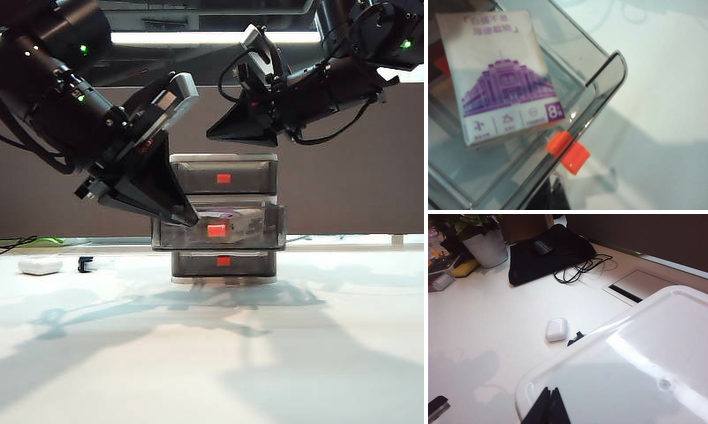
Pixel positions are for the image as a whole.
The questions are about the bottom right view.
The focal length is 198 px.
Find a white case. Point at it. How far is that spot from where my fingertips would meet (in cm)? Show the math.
Where the fingertips would meet: pixel (551, 395), depth ≈ 9.6 cm
White case: pixel (556, 329), depth ≈ 39.8 cm
Forward = object depth − fingertip depth = 39.8 − 9.6 = 30.2 cm
Right of the fingertips ≈ -1.8 cm
Down from the fingertips ≈ -1.4 cm
Distance = √(forward² + right² + down²) = √(30.2² + (-1.8)² + (-1.4)²) = 30.3 cm
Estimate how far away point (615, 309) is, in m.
0.43
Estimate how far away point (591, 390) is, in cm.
13.0
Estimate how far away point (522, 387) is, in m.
0.14
